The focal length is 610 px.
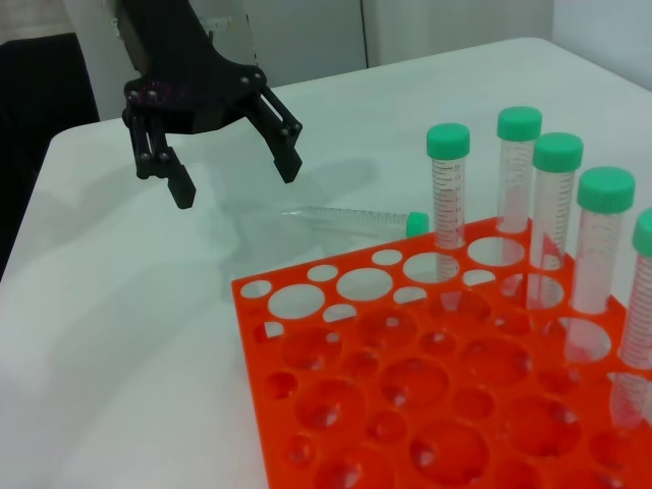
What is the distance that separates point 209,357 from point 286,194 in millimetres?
198

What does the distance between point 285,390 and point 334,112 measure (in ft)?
1.440

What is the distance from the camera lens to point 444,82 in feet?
2.337

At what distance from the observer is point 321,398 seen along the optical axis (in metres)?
0.286

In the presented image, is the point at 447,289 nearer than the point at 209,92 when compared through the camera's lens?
Yes

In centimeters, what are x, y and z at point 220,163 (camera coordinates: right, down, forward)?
(-11.0, -8.1, 60.5)

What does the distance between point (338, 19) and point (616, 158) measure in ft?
4.343

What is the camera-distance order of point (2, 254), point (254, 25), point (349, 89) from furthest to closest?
point (254, 25), point (2, 254), point (349, 89)

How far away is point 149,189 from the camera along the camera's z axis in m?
0.574

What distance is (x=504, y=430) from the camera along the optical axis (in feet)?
0.856

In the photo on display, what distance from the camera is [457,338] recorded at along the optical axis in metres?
0.297

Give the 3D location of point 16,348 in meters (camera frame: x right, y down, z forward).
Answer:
(-0.208, 0.068, 0.411)

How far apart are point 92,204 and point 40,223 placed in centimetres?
4.6

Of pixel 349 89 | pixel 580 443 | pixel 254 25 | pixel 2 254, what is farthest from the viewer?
pixel 254 25

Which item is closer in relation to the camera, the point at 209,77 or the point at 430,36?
the point at 209,77

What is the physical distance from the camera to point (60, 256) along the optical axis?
0.498m

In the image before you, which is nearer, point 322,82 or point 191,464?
point 191,464

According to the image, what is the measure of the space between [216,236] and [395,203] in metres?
0.149

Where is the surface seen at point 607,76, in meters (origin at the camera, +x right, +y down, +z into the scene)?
(0.289, -0.178, 0.656)

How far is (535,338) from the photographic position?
0.291m

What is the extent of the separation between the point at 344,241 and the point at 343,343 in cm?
17.2

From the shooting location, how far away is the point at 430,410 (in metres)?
0.269

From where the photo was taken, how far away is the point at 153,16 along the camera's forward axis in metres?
0.377
